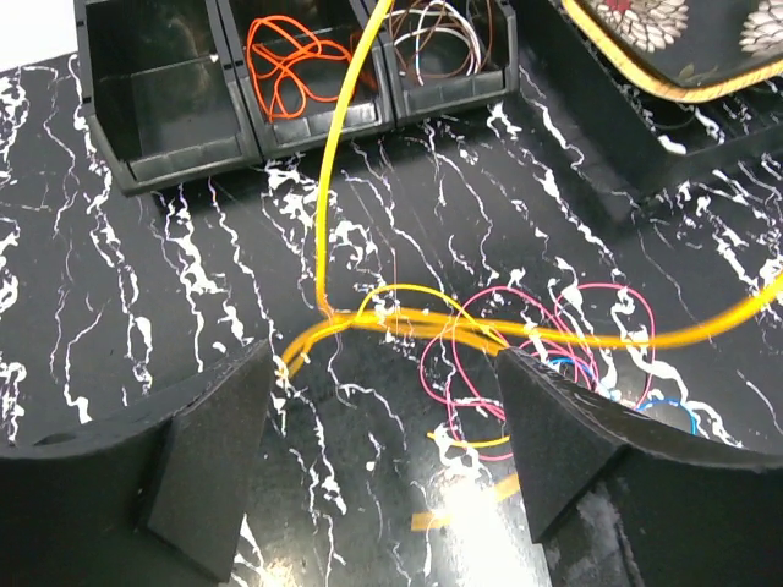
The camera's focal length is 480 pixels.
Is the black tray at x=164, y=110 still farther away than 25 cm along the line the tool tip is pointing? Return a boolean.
true
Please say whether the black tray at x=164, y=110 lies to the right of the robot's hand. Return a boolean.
false
